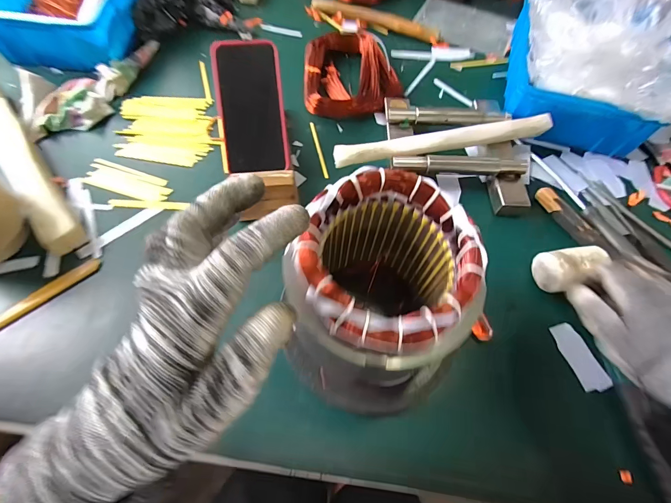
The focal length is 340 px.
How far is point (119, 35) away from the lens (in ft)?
1.850

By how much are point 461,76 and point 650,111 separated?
0.901 feet

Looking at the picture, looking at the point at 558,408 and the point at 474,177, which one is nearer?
the point at 558,408

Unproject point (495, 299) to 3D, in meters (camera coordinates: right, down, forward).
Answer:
(0.192, 0.058, 0.412)

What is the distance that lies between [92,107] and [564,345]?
27.81 inches

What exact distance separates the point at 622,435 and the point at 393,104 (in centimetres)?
49.2

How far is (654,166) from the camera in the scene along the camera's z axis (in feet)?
1.649

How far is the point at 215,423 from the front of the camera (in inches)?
6.02

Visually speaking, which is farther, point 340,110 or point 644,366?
point 340,110

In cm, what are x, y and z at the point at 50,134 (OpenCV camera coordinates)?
(-41.9, -17.2, 50.4)

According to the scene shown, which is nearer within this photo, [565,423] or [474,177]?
[565,423]

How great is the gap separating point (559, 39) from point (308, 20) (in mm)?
442

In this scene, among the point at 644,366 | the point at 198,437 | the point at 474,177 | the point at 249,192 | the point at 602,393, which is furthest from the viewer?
the point at 474,177

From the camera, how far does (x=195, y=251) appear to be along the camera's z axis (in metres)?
0.173

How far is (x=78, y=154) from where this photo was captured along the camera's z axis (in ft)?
1.679

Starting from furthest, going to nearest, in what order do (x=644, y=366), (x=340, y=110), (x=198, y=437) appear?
1. (x=340, y=110)
2. (x=644, y=366)
3. (x=198, y=437)

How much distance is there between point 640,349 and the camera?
0.246 metres

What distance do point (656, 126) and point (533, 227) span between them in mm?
205

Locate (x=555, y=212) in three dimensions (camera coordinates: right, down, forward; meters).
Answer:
(0.292, -0.052, 0.456)

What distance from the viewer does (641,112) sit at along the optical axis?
41.9 cm

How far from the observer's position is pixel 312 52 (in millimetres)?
578

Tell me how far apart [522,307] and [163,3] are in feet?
2.418

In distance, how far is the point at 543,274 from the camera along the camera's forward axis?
0.399m
